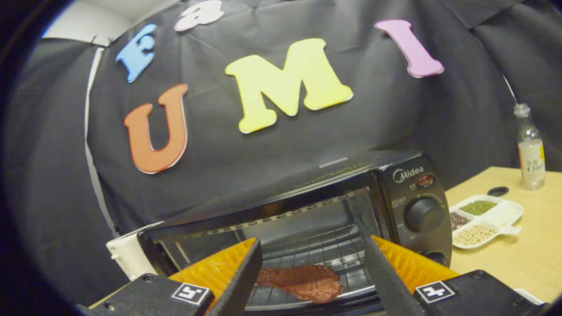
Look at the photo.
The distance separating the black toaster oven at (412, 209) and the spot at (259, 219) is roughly 13.2 centimetres.
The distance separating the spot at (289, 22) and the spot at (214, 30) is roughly 31.5 centimetres.
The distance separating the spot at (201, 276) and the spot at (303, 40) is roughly 78.6 centimetres.
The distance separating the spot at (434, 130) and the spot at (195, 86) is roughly 82.5 centimetres.
